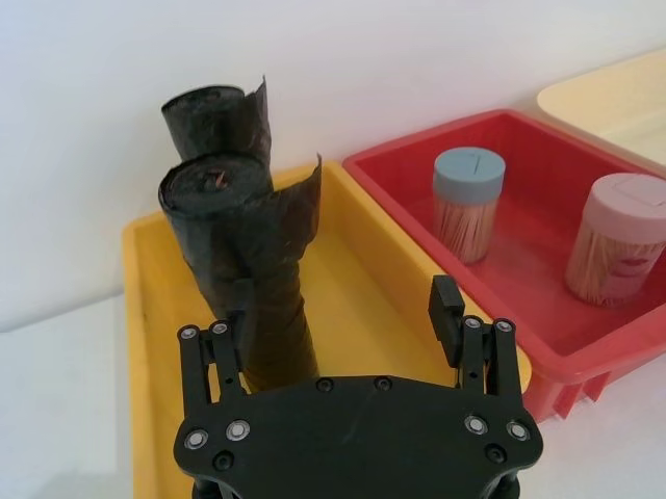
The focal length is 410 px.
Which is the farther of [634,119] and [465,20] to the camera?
[634,119]

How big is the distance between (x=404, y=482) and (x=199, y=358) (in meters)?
0.081

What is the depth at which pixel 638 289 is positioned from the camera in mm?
291

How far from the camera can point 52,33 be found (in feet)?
0.754

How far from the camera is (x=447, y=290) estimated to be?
166mm

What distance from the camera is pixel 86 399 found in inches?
11.28

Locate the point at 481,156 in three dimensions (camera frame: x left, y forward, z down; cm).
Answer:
(-11.5, 31.5, -7.3)

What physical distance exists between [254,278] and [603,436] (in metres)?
0.215

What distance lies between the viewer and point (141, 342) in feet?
0.761

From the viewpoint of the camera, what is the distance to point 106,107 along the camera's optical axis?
0.263 meters

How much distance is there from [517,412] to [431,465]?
3.0cm

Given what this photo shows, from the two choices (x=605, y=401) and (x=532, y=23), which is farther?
(x=532, y=23)

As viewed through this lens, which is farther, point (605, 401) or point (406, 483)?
point (605, 401)

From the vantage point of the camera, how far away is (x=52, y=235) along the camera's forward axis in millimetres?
306

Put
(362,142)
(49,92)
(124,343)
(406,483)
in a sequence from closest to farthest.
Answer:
(406,483), (49,92), (124,343), (362,142)

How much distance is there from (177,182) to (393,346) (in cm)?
18.8

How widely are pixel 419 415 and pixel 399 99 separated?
314mm

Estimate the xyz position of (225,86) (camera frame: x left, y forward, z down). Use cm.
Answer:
(6.5, 24.8, -10.0)

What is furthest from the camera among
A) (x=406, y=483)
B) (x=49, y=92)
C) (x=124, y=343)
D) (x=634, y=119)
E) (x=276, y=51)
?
(x=634, y=119)

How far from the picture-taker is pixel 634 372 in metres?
0.258

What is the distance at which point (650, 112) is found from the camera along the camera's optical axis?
50.1 centimetres

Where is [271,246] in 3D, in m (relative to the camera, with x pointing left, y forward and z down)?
(0.024, 0.164, -0.002)

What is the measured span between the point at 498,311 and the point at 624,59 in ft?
1.337
